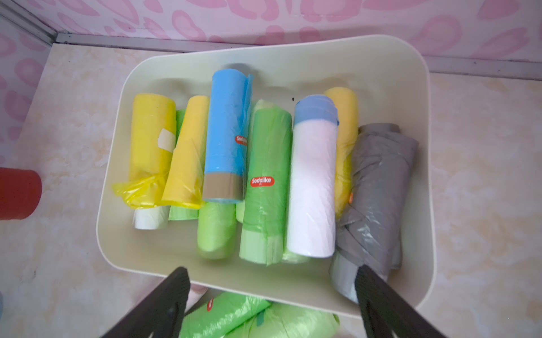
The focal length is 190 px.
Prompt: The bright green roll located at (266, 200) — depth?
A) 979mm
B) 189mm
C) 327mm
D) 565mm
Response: B

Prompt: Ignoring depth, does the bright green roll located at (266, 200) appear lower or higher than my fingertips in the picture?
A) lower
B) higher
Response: B

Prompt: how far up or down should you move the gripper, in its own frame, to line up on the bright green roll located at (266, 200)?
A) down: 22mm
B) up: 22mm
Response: A

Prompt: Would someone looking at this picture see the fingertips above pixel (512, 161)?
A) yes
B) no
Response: B

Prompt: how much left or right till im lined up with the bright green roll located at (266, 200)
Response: Left: 3mm

